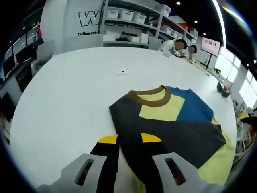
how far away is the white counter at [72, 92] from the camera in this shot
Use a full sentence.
The distance from the camera to the white counter at [72, 92] is 196 millimeters.
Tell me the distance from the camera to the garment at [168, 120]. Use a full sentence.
The depth of the garment at [168, 120] is 173 millimeters.
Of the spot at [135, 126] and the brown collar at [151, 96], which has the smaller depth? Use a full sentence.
Of the spot at [135, 126] and the brown collar at [151, 96], the shallower in depth is the spot at [135, 126].
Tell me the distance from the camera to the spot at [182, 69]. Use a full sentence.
Relative to the camera, the spot at [182, 69] sits at a depth of 530 millimeters.
